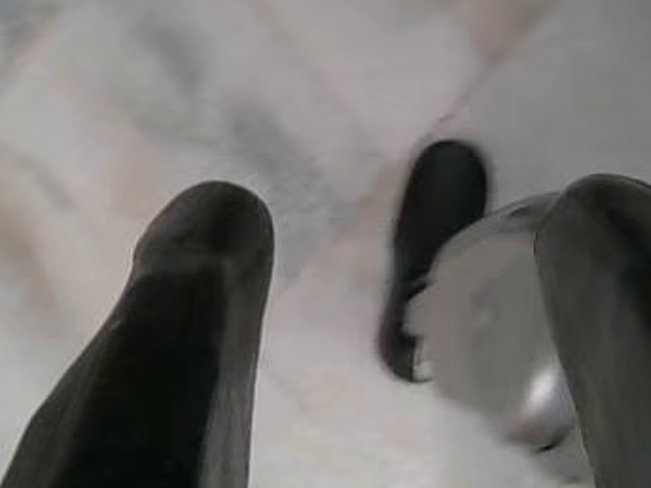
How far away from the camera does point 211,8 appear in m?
0.597

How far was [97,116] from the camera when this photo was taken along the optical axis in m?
0.611

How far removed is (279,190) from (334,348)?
138mm

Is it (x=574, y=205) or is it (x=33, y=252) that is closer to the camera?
(x=574, y=205)

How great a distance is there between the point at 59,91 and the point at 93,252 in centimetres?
13.2

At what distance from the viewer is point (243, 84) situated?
0.605 meters

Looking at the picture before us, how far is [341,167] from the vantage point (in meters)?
0.614

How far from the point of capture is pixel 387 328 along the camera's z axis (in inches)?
24.87

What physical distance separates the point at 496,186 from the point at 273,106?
0.192m

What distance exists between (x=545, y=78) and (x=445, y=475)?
33.9cm

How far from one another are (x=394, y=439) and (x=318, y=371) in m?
0.086

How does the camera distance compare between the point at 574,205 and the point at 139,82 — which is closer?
the point at 574,205

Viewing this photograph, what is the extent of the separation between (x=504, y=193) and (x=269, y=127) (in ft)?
0.651

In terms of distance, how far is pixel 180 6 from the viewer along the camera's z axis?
597 mm

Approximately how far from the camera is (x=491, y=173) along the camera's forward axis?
0.618m

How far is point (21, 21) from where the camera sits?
1.974ft

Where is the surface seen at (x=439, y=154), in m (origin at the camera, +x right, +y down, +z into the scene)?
(0.092, -0.072, 0.609)

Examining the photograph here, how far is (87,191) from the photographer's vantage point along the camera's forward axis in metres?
0.620

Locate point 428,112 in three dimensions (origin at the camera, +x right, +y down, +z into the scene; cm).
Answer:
(8.3, -10.6, 60.8)

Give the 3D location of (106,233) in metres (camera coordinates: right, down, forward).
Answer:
(-0.176, -0.009, 0.625)
